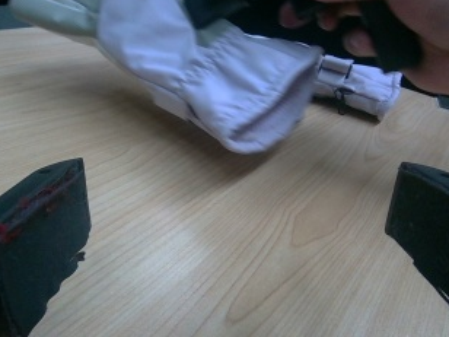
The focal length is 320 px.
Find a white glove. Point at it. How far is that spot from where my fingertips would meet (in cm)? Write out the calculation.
Where the fingertips would meet: pixel (235, 183), depth: about 11.4 cm
White glove: pixel (354, 83), depth: about 31.8 cm
Ahead = object depth - fingertip depth = 31.8 - 11.4 = 20.4 cm
Right of the fingertips: about 13.8 cm
Down from the fingertips: about -8.7 cm
Total distance = sqrt(ahead^2 + right^2 + down^2) = sqrt(20.4^2 + 13.8^2 + (-8.7)^2) = 26.1 cm
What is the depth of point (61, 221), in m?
0.07
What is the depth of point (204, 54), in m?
0.21
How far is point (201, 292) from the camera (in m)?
0.14
